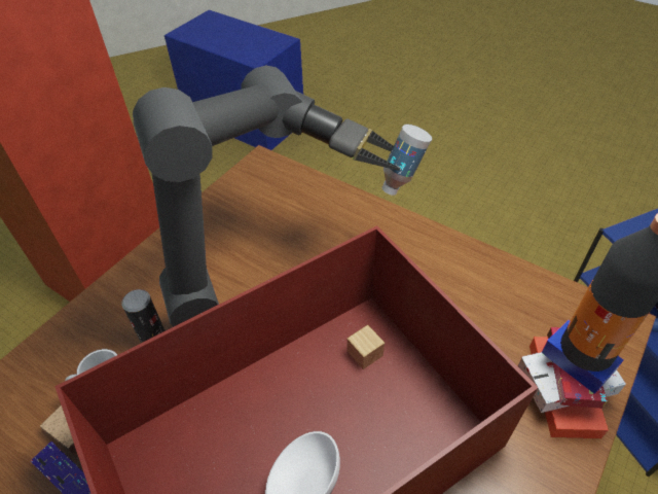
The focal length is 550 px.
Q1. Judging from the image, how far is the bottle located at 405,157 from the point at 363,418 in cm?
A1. 47.9cm

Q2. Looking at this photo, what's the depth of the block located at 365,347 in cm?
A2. 104.6cm

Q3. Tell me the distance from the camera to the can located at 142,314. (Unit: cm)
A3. 103.1cm

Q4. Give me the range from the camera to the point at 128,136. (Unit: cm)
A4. 191.8cm

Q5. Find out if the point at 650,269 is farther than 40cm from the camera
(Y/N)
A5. Y

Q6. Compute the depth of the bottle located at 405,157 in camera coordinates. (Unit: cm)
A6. 95.8cm

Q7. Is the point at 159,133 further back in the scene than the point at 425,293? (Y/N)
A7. N

